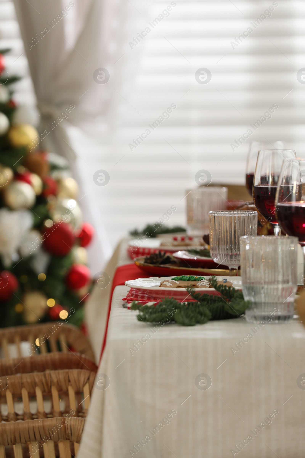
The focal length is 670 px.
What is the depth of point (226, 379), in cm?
99.5
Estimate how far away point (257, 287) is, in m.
1.025
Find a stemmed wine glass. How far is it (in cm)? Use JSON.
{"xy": [269, 182], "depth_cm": 132.6}
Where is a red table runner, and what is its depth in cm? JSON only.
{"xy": [119, 281], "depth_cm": 137.0}
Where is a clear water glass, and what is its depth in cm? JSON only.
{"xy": [269, 277], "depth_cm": 101.9}
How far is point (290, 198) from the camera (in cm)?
116.0
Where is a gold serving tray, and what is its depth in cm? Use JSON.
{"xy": [181, 269], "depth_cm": 133.4}
